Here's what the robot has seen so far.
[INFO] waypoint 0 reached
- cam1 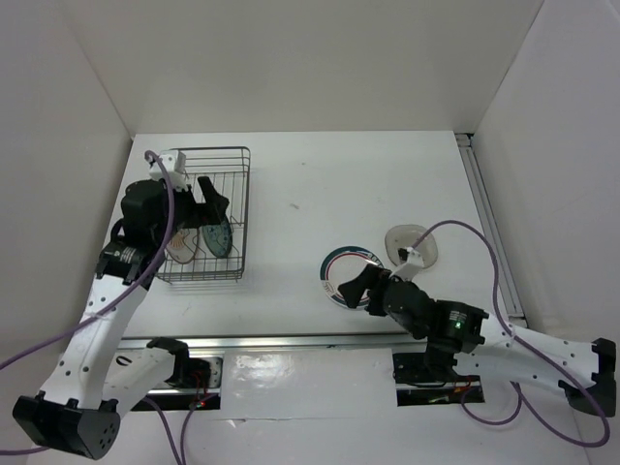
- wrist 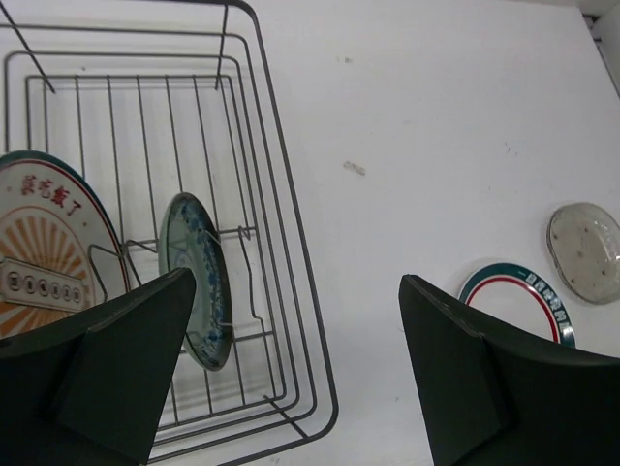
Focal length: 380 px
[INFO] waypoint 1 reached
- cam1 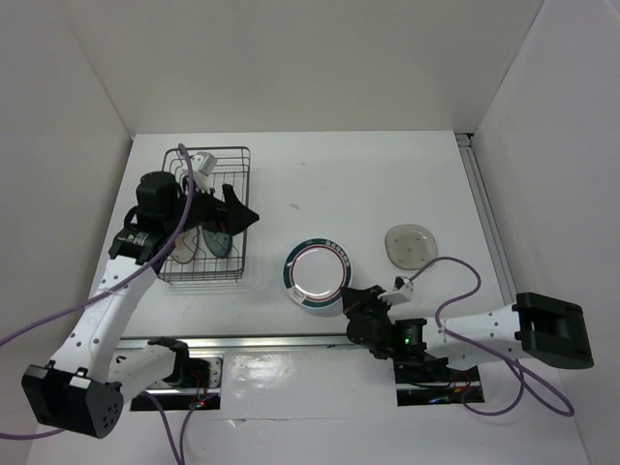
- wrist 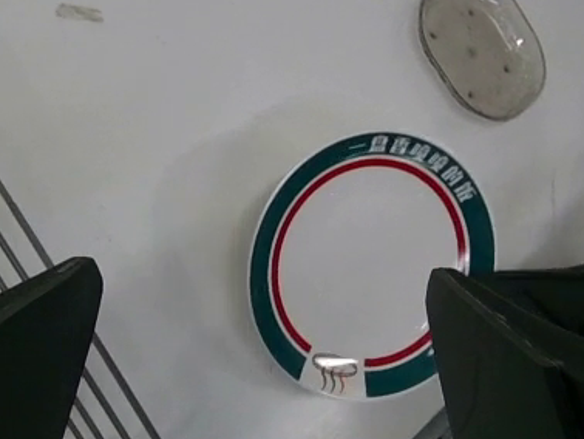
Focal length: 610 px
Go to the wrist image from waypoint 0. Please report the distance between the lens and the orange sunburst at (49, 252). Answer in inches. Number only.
10.9
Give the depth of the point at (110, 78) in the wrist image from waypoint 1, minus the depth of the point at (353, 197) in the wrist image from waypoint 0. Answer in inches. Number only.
-2.5
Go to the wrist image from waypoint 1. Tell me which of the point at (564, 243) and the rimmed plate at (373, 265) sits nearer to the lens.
rimmed plate at (373, 265)
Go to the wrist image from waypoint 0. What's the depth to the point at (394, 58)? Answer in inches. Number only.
22.0
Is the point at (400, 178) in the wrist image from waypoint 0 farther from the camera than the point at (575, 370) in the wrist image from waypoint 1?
yes
